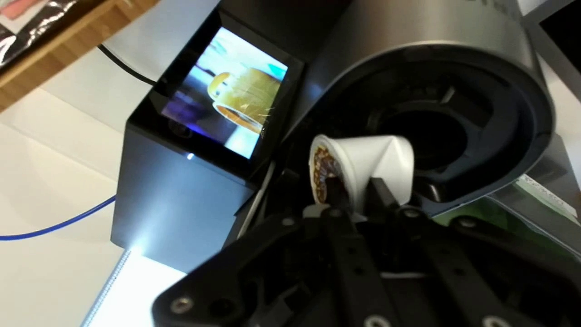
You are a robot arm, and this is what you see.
Operator: how much further is the coffee maker chamber at (422, 138) than the spot at pixel (415, 291) from the cam
Answer in m.
Robot: 0.099 m
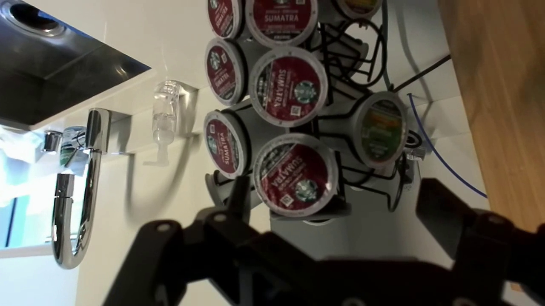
Operator: how much further is the dark metal sink at (64, 72) than the curved chrome faucet at (98, 135) from the cam
Answer in m.
Robot: 0.128 m
